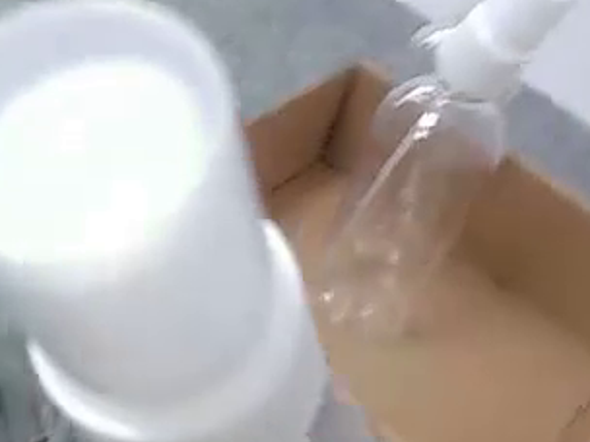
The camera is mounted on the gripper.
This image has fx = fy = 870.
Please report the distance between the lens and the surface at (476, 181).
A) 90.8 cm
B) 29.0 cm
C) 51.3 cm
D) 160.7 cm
B) 29.0 cm
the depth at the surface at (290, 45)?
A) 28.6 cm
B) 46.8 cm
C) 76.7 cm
B) 46.8 cm
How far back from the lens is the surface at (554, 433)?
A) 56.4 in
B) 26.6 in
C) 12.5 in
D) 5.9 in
C) 12.5 in
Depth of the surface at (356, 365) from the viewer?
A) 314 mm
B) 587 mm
A) 314 mm
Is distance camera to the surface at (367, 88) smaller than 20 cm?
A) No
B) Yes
A) No
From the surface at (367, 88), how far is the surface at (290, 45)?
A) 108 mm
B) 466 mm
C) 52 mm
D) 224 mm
A) 108 mm
